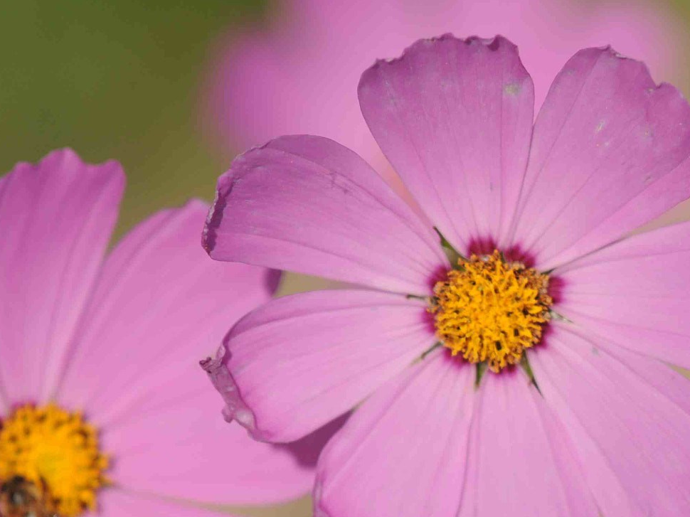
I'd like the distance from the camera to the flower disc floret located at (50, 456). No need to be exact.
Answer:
Depth: 16 centimetres.
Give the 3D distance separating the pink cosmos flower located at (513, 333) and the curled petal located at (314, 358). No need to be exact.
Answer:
Just about 2 centimetres.
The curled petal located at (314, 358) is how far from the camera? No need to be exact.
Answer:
15 centimetres, roughly.
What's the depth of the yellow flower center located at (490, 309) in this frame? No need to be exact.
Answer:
I'd say 15 centimetres.
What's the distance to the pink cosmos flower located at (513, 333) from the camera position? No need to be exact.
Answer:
About 15 centimetres from the camera.
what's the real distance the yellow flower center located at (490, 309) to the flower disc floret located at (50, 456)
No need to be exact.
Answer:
I'd say 5 centimetres.
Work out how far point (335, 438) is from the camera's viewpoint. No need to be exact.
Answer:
I'd estimate 15 centimetres.
